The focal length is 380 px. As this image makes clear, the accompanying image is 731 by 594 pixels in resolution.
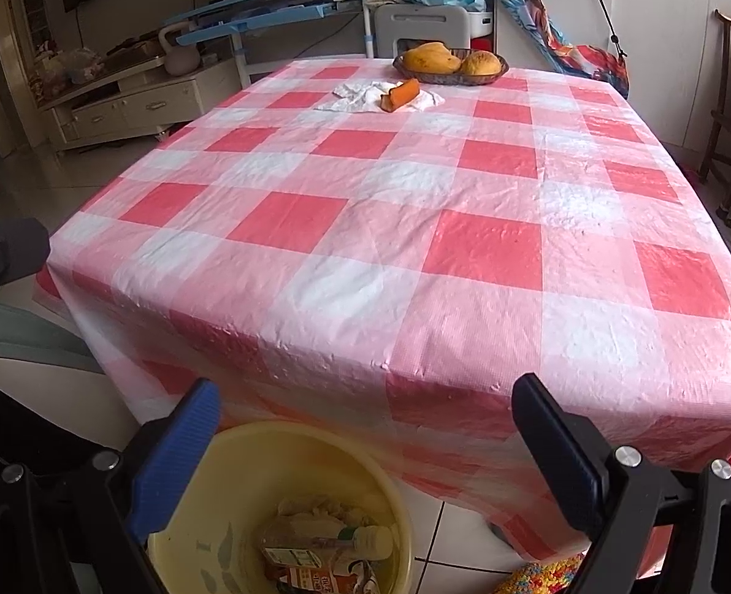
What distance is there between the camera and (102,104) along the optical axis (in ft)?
4.735

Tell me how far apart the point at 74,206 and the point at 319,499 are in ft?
5.176

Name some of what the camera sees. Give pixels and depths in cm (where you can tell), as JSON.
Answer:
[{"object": "plastic bottle", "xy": [330, 541], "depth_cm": 35.9}, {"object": "red-checked table", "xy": [397, 247], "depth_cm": 18.3}, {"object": "crumpled white tissue", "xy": [360, 99], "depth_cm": 33.6}, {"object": "yellow bin", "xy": [183, 590]}]

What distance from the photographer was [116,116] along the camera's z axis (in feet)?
4.838

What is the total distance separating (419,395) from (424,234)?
85 mm

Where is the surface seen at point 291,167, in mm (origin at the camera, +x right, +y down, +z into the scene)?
(-53, -92, 255)

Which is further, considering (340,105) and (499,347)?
(340,105)

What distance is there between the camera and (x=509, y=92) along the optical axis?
1.153 ft

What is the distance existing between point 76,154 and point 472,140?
8.423ft

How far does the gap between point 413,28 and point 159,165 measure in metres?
1.090

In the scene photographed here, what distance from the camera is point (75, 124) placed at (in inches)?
63.29

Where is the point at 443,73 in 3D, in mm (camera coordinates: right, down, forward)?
(92, -259, 379)

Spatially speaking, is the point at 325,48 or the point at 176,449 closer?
the point at 176,449

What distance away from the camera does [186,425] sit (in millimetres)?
88

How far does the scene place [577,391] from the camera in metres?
0.118

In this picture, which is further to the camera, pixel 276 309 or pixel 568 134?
pixel 568 134

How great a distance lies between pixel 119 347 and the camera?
0.885ft

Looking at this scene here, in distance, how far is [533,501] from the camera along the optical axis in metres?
0.229
